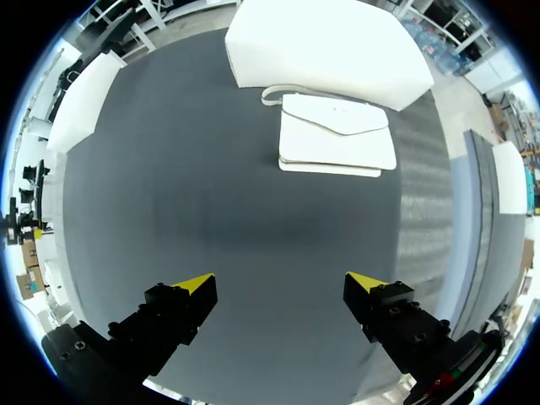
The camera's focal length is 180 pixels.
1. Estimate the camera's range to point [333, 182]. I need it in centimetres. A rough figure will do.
31cm
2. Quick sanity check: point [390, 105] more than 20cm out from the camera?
Yes
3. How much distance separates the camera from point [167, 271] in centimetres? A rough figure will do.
31cm
